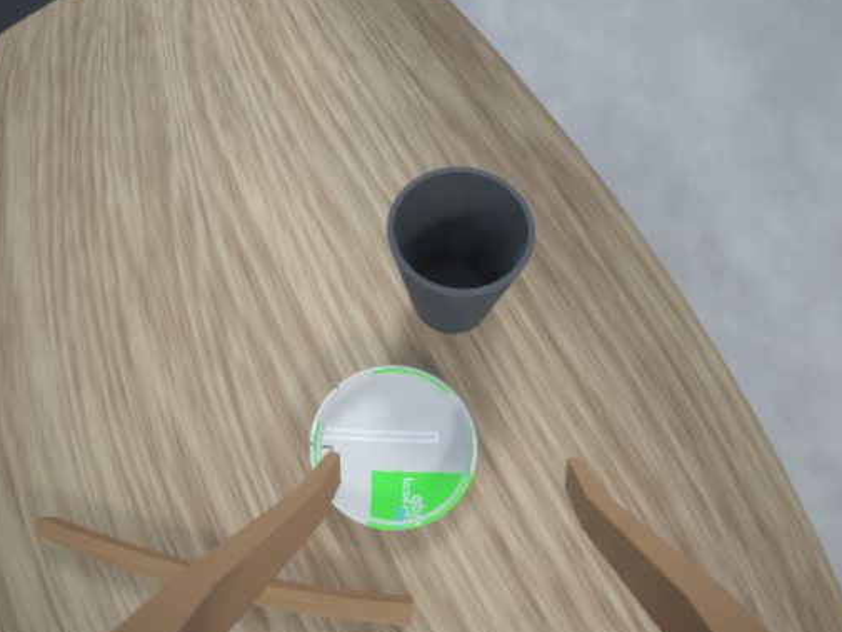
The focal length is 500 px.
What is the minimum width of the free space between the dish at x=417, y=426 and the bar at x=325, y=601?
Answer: about 3.7 cm
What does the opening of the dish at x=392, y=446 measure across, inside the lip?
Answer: about 8.0 cm
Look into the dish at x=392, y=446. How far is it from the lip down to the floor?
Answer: about 1.4 cm
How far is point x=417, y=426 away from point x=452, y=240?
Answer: about 10.2 cm
